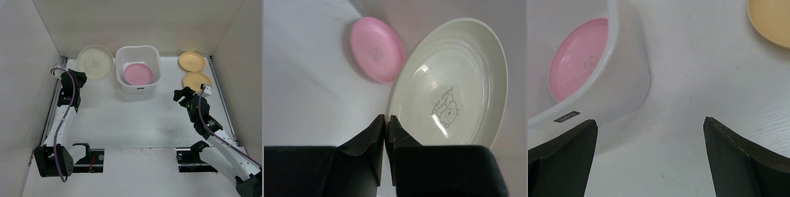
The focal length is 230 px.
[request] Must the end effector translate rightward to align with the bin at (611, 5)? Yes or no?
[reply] No.
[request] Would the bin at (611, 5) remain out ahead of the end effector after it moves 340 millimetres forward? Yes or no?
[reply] No.
